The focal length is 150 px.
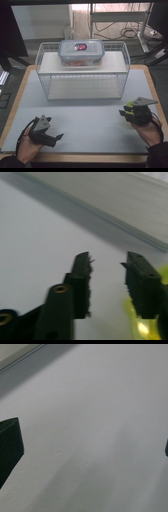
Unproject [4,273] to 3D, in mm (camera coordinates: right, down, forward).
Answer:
(-110, 25, 219)

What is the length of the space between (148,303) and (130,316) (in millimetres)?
113

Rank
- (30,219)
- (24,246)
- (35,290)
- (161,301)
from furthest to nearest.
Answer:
(30,219) → (24,246) → (35,290) → (161,301)

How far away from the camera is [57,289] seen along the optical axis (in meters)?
0.073

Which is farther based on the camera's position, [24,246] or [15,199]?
[15,199]

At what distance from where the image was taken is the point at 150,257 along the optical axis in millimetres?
217

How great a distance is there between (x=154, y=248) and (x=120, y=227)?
65 mm

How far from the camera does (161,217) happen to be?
24.0 cm

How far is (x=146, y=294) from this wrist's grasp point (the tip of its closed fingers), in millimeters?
43

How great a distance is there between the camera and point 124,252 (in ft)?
0.736

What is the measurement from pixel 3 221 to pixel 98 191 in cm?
18.2

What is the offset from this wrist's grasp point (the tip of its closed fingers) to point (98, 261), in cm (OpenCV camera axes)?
(0.5, 0.2, 10.7)

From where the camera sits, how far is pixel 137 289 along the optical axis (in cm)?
7.8

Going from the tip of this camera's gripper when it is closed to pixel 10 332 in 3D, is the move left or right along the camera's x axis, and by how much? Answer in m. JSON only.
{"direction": "left", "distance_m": 0.042}

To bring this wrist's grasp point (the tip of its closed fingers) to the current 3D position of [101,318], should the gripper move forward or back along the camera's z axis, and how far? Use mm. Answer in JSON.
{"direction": "forward", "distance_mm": 65}

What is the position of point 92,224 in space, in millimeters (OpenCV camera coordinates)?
(16, -55, 261)

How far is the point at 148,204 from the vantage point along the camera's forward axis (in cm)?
25.9

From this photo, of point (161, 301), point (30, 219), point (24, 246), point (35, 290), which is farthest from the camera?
point (30, 219)

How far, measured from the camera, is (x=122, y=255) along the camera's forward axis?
0.730 ft

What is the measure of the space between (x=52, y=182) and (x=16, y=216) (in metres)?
0.100

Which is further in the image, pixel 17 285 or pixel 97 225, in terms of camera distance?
pixel 97 225

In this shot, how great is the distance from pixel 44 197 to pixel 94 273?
197 millimetres

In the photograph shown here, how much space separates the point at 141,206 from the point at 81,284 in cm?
22.9

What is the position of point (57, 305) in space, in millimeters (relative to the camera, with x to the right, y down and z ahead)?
(-11, 20, 61)

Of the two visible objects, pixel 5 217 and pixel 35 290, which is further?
pixel 5 217

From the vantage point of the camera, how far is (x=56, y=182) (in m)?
0.310

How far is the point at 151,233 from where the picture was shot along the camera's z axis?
222 millimetres
